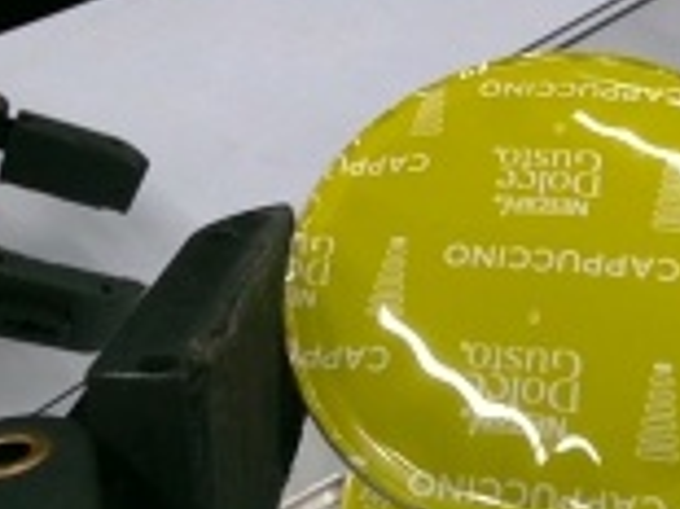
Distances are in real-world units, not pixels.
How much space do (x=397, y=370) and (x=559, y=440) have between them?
16 mm

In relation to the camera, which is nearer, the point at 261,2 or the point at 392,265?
the point at 392,265

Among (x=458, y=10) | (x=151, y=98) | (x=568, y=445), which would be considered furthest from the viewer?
(x=458, y=10)

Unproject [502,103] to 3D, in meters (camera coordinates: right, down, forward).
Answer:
(0.016, -0.015, 0.091)

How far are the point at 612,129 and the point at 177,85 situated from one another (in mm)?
338

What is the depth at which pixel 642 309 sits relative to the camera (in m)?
0.082

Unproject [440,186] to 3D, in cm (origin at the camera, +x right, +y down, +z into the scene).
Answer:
(1.0, -0.6, 9.0)

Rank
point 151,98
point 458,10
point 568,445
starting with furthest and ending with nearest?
point 458,10, point 151,98, point 568,445

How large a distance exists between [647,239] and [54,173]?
24.2 centimetres

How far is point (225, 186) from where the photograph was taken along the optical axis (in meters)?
0.358

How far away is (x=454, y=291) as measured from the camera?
8.7cm

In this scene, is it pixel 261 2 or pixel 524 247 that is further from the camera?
pixel 261 2

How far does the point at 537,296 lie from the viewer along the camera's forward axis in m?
0.085

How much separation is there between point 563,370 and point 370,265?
0.067ft

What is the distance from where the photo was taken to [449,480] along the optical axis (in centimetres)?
8.2

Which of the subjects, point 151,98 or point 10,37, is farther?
point 10,37

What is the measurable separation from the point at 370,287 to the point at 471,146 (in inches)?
0.65

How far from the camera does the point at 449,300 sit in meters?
0.087

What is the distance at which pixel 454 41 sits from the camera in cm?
42.2

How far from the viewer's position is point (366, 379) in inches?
3.42

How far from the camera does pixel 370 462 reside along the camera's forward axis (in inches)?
3.35

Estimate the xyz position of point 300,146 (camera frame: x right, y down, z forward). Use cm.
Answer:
(-1.4, -4.2, 37.3)

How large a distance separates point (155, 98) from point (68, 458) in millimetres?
347
